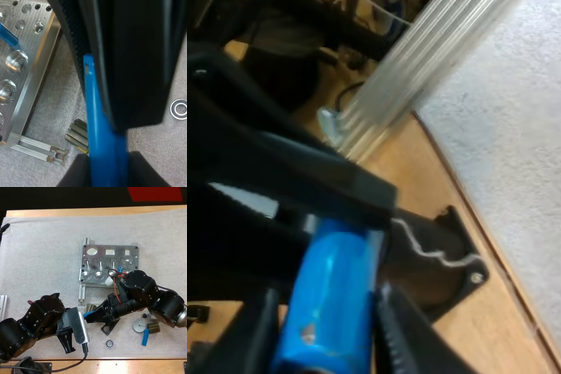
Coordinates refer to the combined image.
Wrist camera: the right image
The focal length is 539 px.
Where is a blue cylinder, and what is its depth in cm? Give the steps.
Position in the image: (329, 303)
Edges: (292, 295), (371, 304)
Size in pixels = √((371 - 292)² + (304 - 295)²) = 80 px
Physical size ≈ 1.5 cm
Distance from the camera = focal length · physical size / size in pixels = 539 · 1.5 / 80 = 10.1 cm
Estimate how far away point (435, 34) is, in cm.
52.7
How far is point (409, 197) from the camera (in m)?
0.51
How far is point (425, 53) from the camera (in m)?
0.53
